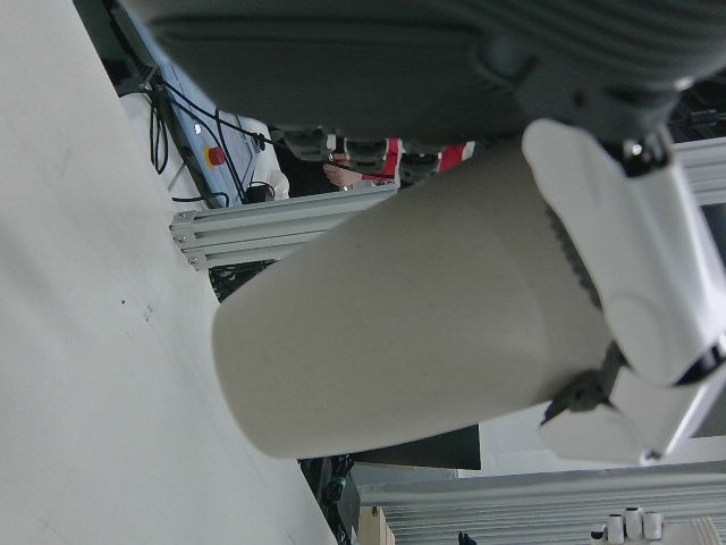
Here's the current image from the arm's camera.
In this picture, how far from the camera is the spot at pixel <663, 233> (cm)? 7 cm from the camera.
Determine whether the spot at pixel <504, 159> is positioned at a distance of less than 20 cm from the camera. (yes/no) yes
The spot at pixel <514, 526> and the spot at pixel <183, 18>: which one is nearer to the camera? It looks like the spot at pixel <183, 18> is nearer.
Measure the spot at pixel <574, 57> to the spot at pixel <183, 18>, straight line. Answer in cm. approx 5 cm
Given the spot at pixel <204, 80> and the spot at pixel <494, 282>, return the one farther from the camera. the spot at pixel <494, 282>
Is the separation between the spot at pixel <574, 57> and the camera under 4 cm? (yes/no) no
